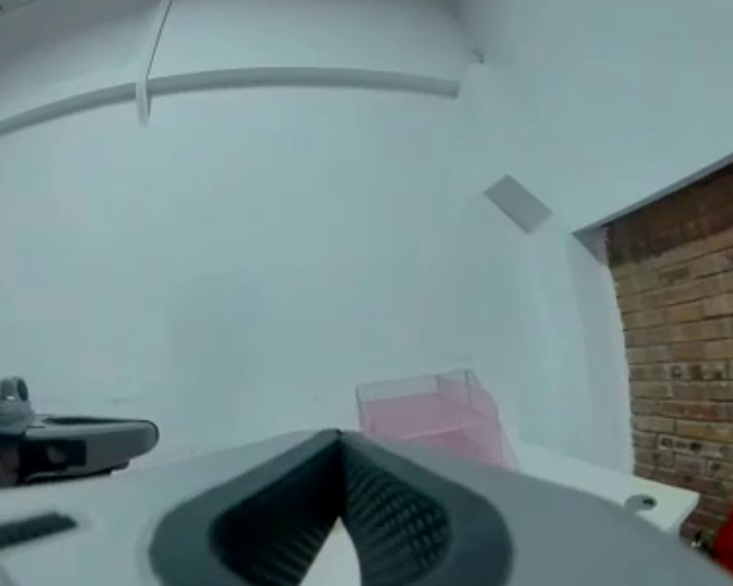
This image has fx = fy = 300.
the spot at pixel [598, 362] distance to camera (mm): 806
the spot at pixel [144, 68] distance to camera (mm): 764
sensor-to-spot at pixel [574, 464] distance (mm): 615
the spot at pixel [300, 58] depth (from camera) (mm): 893
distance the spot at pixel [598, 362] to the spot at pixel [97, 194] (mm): 1717
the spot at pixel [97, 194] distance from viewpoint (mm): 744
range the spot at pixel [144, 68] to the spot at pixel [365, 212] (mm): 995
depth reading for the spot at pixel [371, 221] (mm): 902
